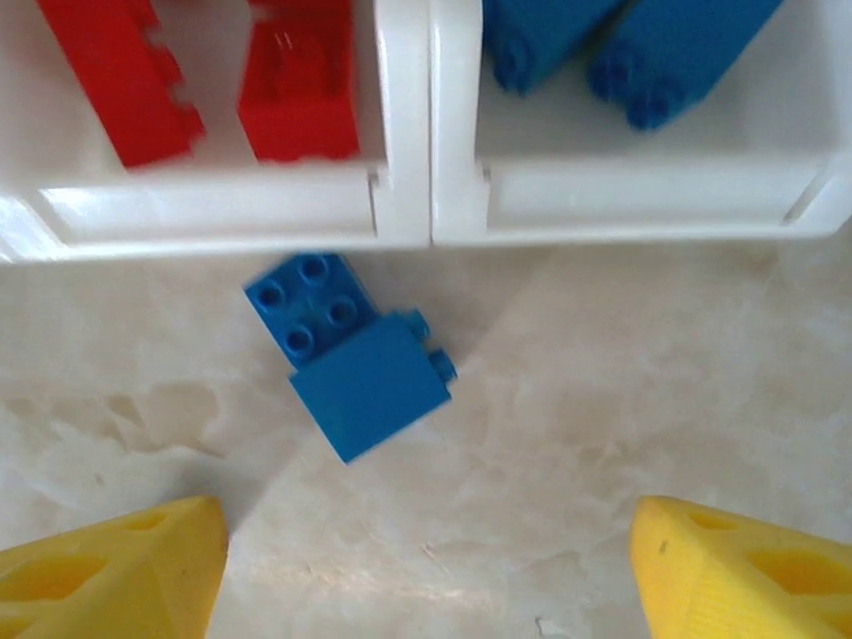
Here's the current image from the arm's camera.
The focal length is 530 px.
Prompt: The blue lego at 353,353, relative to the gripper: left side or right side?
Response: left

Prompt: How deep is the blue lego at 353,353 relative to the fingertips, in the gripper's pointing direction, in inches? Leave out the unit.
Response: 2.7

